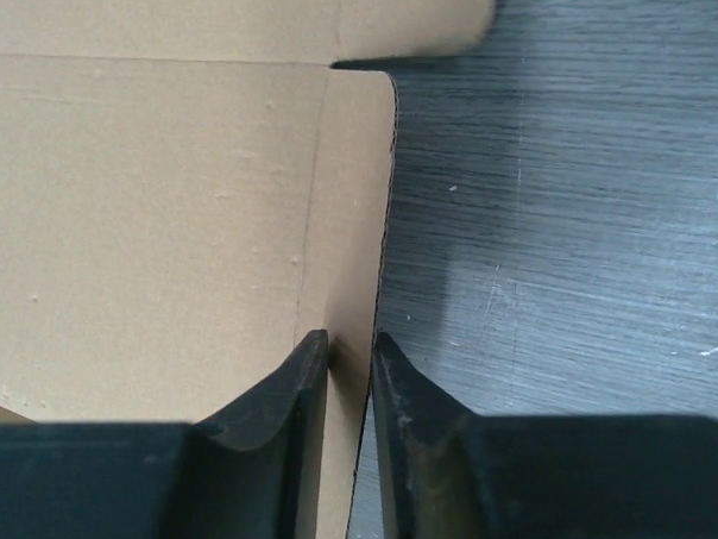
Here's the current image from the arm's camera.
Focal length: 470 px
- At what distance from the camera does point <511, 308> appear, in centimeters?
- 17.6 cm
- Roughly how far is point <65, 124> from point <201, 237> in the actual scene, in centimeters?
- 8.2 cm
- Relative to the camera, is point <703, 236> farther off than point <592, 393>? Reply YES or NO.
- NO
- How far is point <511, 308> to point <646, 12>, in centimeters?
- 9.9 cm
